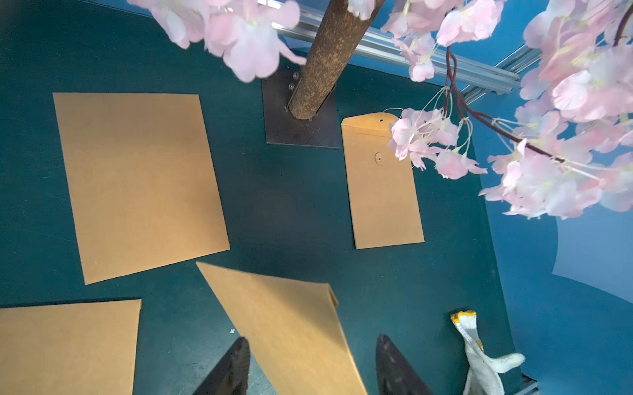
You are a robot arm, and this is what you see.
The longest measurement of the envelope at <381, 185> is around 25.2 centimetres.
